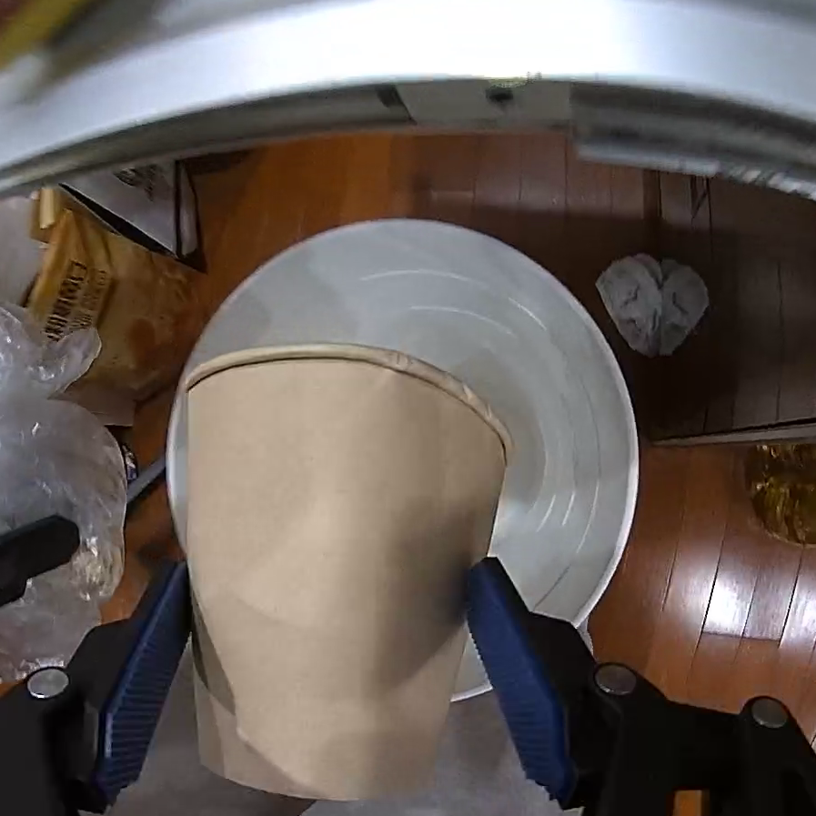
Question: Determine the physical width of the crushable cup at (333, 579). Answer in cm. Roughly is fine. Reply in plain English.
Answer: The width of the crushable cup at (333, 579) is 6 centimetres.

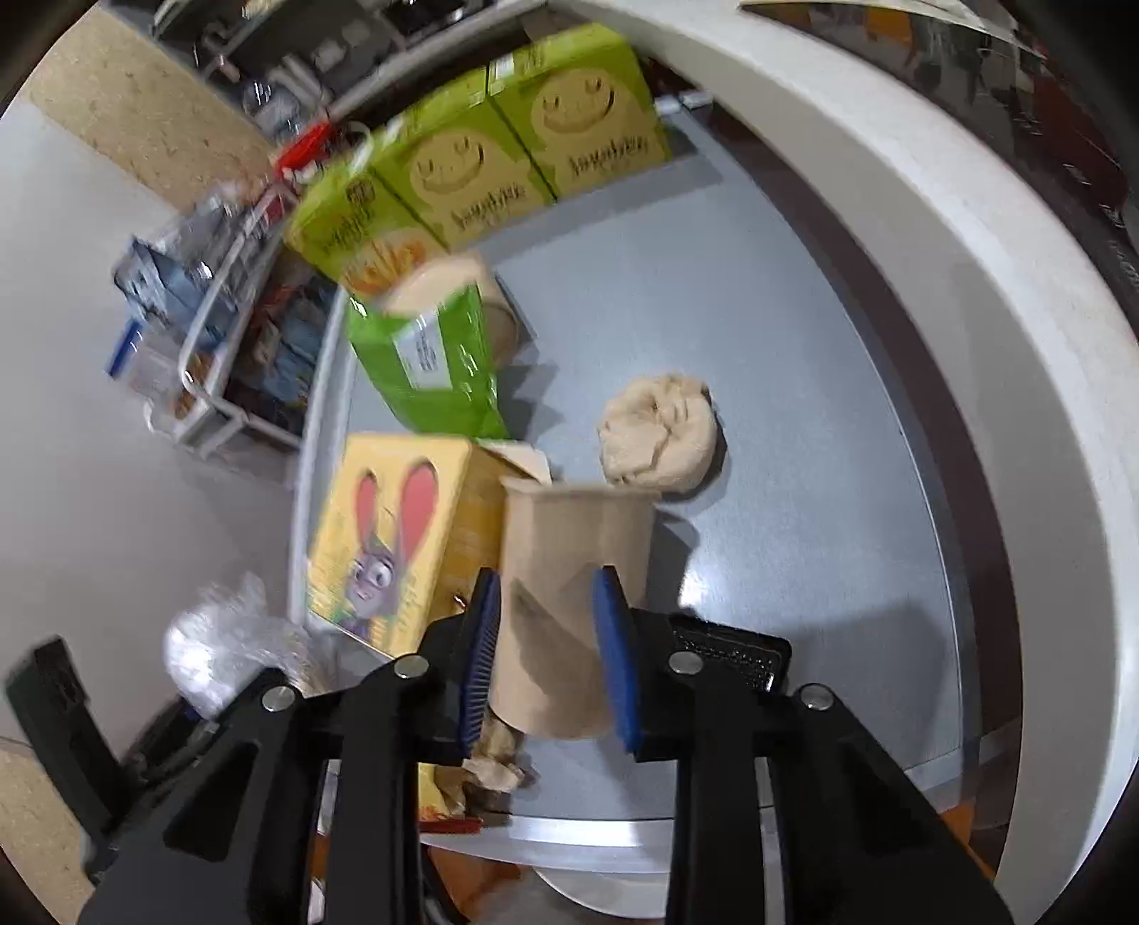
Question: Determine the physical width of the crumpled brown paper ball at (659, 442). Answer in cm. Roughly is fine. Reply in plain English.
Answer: The width of the crumpled brown paper ball at (659, 442) is 5 centimetres.

